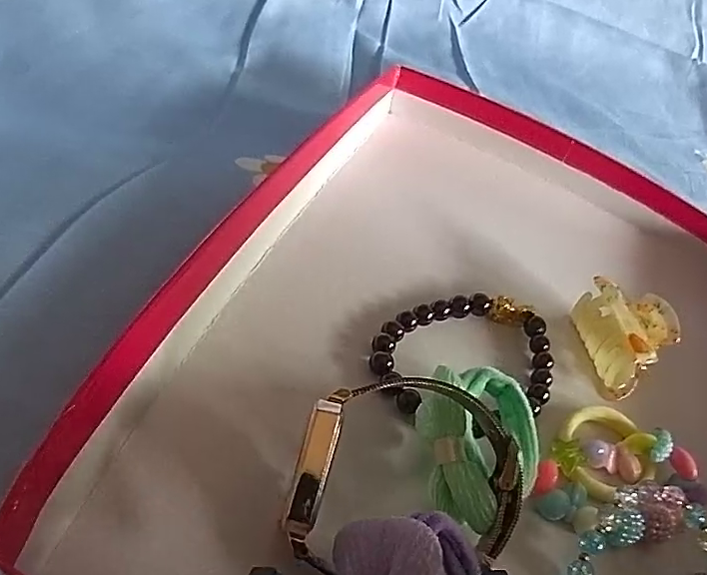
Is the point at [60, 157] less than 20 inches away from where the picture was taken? yes
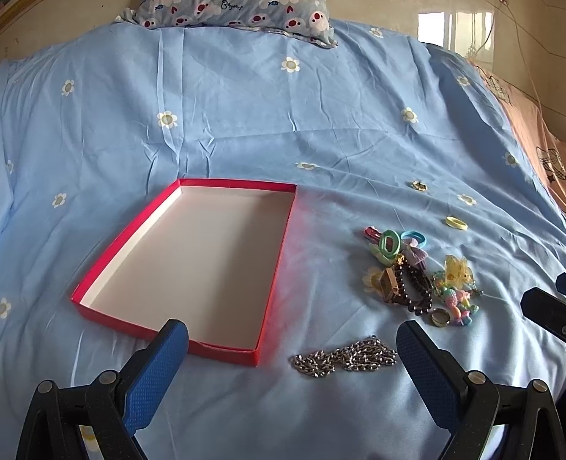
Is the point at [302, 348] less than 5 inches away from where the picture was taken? no
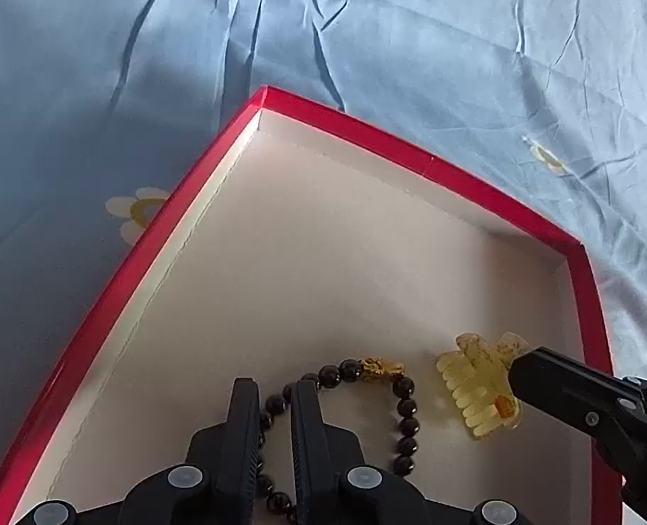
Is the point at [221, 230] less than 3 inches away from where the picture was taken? no
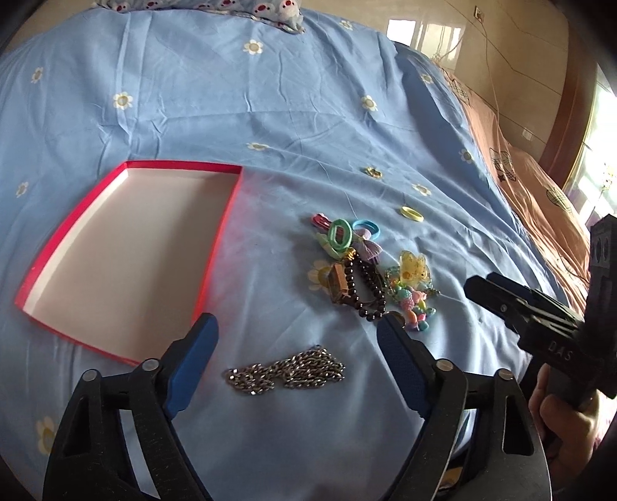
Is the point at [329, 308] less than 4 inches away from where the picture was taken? no
